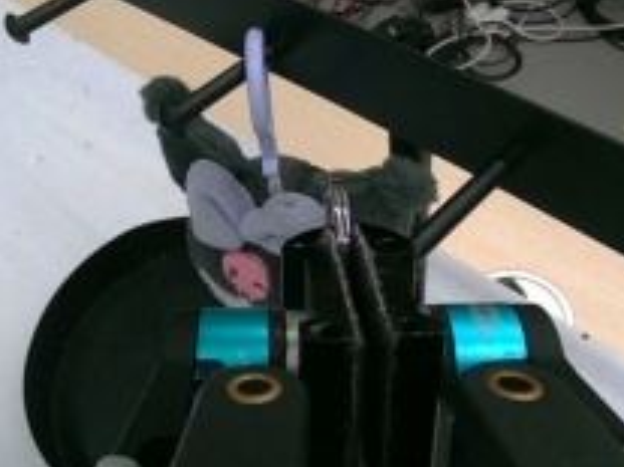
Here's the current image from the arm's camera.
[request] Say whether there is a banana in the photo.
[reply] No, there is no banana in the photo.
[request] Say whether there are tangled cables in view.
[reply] Yes, there are tangled cables at the top right of the photo.
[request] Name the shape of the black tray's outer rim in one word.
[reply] Round
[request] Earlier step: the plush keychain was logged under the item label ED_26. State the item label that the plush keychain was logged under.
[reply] The plush keychain was logged under the item label ED_26.
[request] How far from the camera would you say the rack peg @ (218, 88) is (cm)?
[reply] Close to 15.8 centimeters.
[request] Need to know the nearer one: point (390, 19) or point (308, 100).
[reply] Point (308, 100) is closest.
